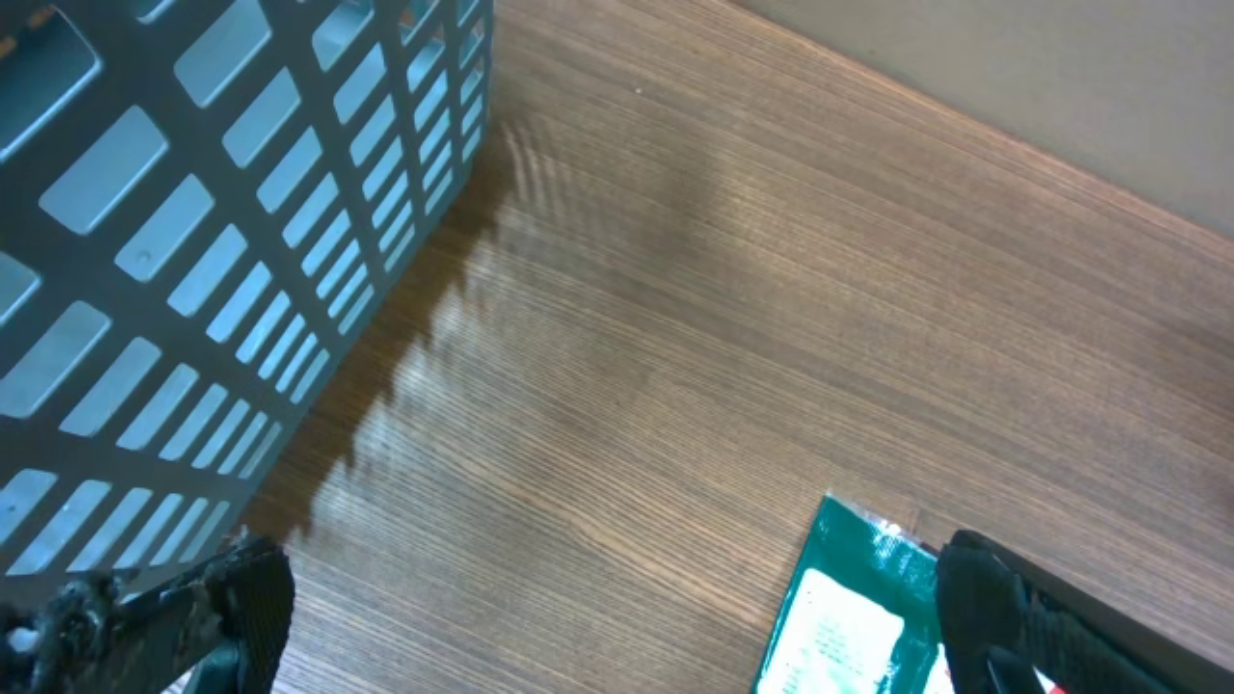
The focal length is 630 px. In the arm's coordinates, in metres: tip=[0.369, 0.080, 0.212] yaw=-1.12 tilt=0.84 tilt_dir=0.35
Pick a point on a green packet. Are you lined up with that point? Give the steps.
Green packet: pixel (855, 637)
Going straight down, the gripper lands at: (564, 586)
Gap right in the picture: about 0.142 m
Gap up in the picture: about -0.022 m
Picture right, in the arm's axes = (cos(yaw), sin(yaw)) = (cos(-1.12), sin(-1.12)) = (0.436, -0.900)
Picture up, in the arm's axes = (-sin(yaw), cos(yaw)) = (0.900, 0.436)
Move = gap right * picture right + gap up * picture up = 0.142 * (0.436, -0.900) + (-0.022) * (0.900, 0.436) = (0.042, -0.137) m
Goal = tip + move = (0.369, 0.080) + (0.042, -0.137) = (0.411, -0.057) m
Distance to move = sqrt(0.042^2 + (-0.137)^2) = 0.143 m
Lined up (within 0.02 m)? 0.143 >= 0.02, so no
